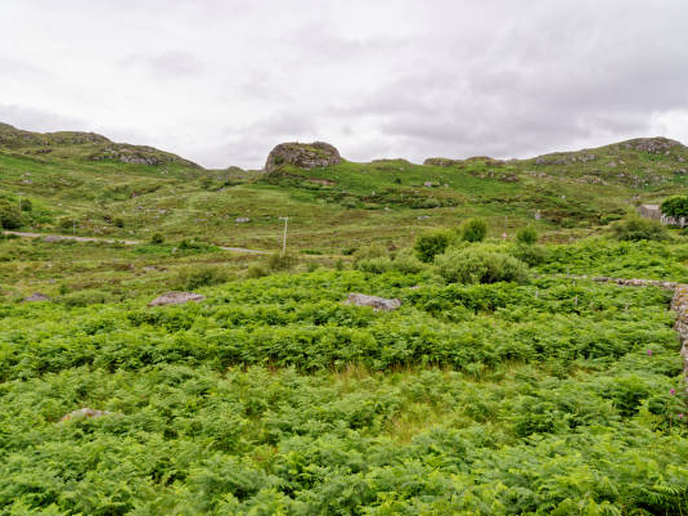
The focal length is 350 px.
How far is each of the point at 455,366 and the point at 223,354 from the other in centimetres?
657

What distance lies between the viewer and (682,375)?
7026 mm

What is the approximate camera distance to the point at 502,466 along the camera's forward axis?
4635 millimetres

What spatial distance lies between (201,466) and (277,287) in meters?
13.7

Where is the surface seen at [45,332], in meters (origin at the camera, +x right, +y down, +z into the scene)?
(-9.91, 2.49, 11.48)

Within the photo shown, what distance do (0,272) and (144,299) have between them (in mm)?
42528

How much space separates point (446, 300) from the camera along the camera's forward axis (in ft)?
47.3

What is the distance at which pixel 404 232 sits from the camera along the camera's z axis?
75786 mm

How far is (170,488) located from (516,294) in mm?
13871

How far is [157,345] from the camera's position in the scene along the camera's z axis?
10398mm

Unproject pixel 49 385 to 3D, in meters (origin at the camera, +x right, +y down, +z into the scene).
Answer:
(-6.89, 2.98, 8.09)

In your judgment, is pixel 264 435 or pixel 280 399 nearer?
pixel 264 435

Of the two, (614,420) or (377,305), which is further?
(377,305)

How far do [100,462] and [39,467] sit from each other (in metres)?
0.76

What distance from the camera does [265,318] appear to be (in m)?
13.2

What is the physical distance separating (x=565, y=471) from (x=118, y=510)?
19.5 ft

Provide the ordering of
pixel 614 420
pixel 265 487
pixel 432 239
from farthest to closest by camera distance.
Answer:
pixel 432 239 → pixel 614 420 → pixel 265 487

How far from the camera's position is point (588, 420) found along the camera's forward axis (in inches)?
234

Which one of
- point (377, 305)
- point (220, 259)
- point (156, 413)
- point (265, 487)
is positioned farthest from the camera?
point (220, 259)

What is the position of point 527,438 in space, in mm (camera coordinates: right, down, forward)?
(2903, 2850, 5485)

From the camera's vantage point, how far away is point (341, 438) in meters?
6.06

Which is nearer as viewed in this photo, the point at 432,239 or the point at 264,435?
the point at 264,435

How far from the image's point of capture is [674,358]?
7687 millimetres
